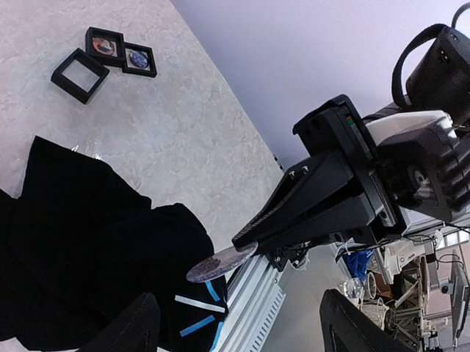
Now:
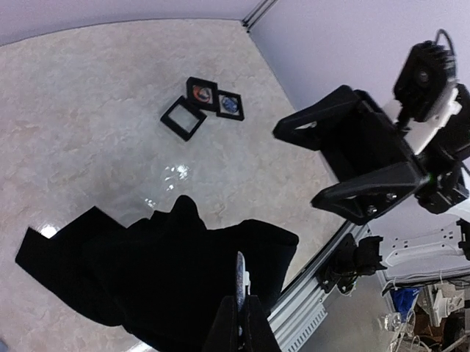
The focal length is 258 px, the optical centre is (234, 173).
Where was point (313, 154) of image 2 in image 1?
[241, 112]
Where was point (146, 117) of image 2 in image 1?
[33, 78]
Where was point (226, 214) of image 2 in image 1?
[144, 192]
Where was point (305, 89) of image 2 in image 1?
[227, 44]
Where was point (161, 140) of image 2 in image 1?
[52, 105]
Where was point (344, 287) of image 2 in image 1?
[297, 261]
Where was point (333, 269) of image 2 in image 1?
[283, 244]
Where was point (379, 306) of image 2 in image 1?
[335, 275]
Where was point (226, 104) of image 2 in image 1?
[134, 58]
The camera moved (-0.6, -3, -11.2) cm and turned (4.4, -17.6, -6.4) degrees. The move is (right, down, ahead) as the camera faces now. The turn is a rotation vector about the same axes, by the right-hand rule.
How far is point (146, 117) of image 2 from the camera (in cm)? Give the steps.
Match in image 1: (33, 78)
Lens distortion: too large to triangulate
Estimated depth ~ 46.3 cm
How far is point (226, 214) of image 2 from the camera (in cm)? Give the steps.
Match in image 1: (144, 192)
Lens distortion: small
With the camera's turn undone = (144, 192) rotated by (-4.4, 17.6, 6.4) degrees = (224, 205)
Disparity in y = 205 - 214 = -9 px, too small to triangulate
Estimated depth ~ 49.3 cm
